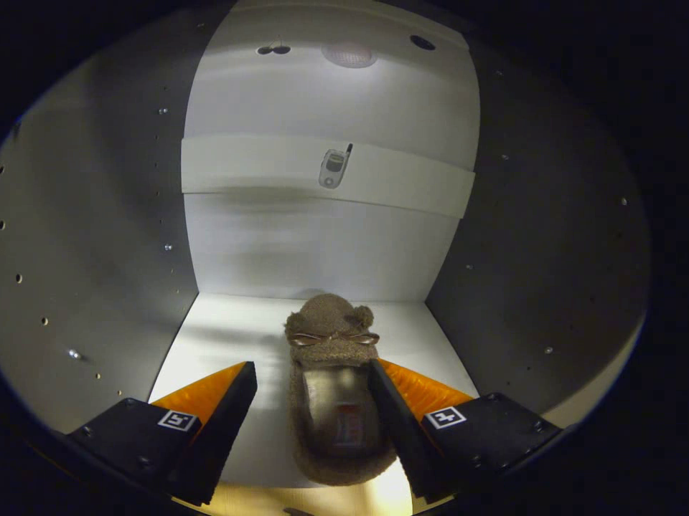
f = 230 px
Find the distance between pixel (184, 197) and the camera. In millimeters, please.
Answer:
Approximately 210mm.
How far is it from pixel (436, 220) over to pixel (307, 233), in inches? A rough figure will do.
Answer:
Approximately 6in.
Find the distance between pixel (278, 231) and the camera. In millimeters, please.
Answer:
Approximately 252mm.
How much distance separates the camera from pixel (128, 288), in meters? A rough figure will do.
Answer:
Approximately 0.13m.
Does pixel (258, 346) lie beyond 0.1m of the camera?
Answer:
Yes.
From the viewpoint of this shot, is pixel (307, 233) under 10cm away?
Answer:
No.
